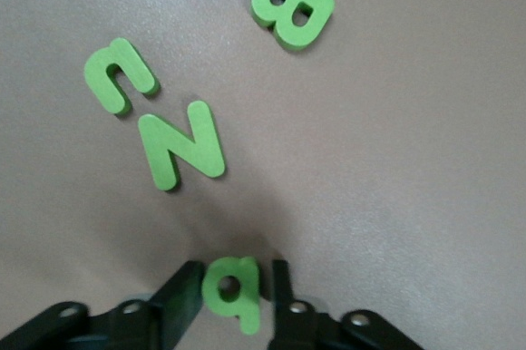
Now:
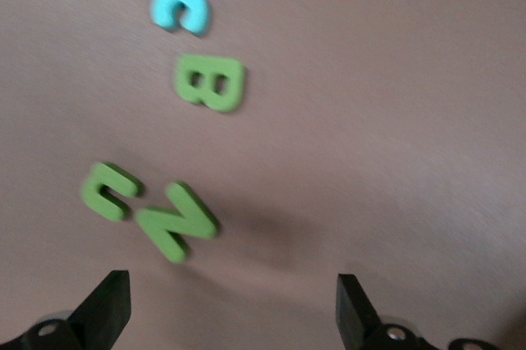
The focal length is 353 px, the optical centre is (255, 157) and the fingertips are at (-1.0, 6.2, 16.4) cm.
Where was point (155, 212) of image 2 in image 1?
[164, 124]
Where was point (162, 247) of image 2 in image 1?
[154, 167]
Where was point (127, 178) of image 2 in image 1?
[149, 71]
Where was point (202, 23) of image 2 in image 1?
out of view
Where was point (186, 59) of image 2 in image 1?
out of view
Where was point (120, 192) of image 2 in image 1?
[134, 84]
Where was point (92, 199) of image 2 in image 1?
[96, 76]
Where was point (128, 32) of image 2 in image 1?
out of view
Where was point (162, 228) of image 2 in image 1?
[164, 146]
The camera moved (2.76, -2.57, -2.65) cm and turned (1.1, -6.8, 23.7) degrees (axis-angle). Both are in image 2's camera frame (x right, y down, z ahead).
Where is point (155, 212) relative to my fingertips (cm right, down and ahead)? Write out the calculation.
Same point in image 1: (164, 124)
Lens distortion: small
Without the rotation = (164, 124) rotated by (-1.1, 6.8, -23.7) degrees = (202, 161)
Parallax in y = 161 − 212 = -51 px
Pixels from centre = 161 − 157 = 4 px
Depth = (focal length × move down − pixels from centre × move ahead) ÷ parallax = (353 × (-2.57) − 4 × (-2.65)) ÷ (-51) = (-907.21 − (-10.6)) ÷ (-51) = -896.61 ÷ (-51) = 17.6 cm
Right of the camera = (x − centre x) × depth ÷ focal length = (155 − 255) × 17.6 ÷ 353 = -5.0 cm
Down from the camera = (y − centre y) × depth ÷ focal length = (212 − 157) × 17.6 ÷ 353 = 2.7 cm
From the fingertips = (right, down, depth) − fingertips = (-5.0, 2.7, 17.6) − (-1.0, 6.2, 16.4) = (-4.0, -3.5, 1.2) cm
Between the fingers? no
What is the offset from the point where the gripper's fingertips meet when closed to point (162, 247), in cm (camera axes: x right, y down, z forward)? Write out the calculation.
Same point in image 1: (154, 167)
Lens distortion: small
Without the rotation = (154, 167) rotated by (-1.1, 6.8, -23.7) degrees = (210, 204)
Parallax in x = 210 − 162 = 48 px
Pixels from centre = 210 − 255 = -45 px
Depth = (focal length × move right − pixels from centre × move ahead) ÷ parallax = (353 × 2.76 − (-45) × (-2.65)) ÷ 48 = (974.28 − 119.25) ÷ 48 = 855.03 ÷ 48 = 17.8 cm
Right of the camera = (x − centre x) × depth ÷ focal length = (162 − 255) × 17.8 ÷ 353 = -4.7 cm
Down from the camera = (y − centre y) × depth ÷ focal length = (247 − 157) × 17.8 ÷ 353 = 4.5 cm
From the fingertips = (right, down, depth) − fingertips = (-4.7, 4.5, 17.8) − (-1.0, 6.2, 16.4) = (-3.7, -1.7, 1.4) cm
Between the fingers? no
